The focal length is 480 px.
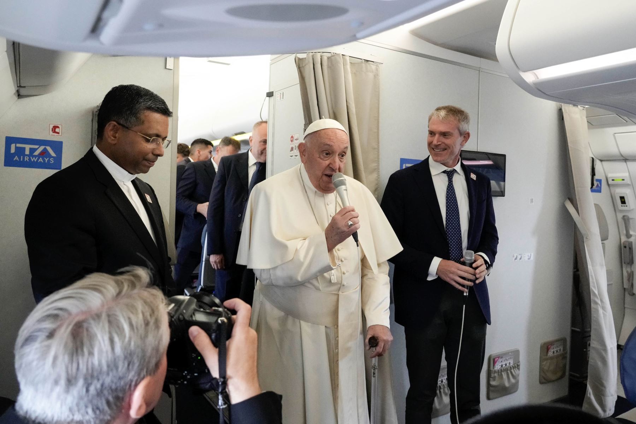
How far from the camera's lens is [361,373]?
8.43ft

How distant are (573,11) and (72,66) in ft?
7.64

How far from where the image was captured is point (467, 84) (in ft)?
12.9

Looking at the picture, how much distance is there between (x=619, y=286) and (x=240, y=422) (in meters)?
6.41

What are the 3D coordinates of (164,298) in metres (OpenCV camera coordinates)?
(-0.37, 0.21, 1.18)

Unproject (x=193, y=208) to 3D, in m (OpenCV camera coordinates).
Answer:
(-1.28, -0.04, 4.97)

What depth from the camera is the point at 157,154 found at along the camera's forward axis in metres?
2.21

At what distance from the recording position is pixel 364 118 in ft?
10.8

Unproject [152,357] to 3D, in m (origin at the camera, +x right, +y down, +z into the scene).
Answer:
(-0.34, 0.30, 1.00)

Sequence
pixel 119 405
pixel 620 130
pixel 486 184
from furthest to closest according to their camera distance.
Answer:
pixel 620 130 > pixel 486 184 > pixel 119 405

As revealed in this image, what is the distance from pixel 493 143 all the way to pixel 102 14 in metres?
3.87

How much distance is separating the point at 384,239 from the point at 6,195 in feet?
6.78

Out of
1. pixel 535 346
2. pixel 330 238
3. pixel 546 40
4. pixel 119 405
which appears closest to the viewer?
pixel 119 405

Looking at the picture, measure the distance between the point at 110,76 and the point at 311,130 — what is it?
49.2 inches

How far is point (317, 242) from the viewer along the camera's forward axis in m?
2.34

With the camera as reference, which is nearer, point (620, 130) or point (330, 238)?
point (330, 238)

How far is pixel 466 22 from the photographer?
130 inches

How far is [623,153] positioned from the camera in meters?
5.52

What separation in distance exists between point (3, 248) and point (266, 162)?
5.64 feet

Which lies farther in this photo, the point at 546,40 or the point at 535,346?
the point at 535,346

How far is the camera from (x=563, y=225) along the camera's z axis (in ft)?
15.2

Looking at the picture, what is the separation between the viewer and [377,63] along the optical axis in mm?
3389

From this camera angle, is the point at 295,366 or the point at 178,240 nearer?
the point at 295,366
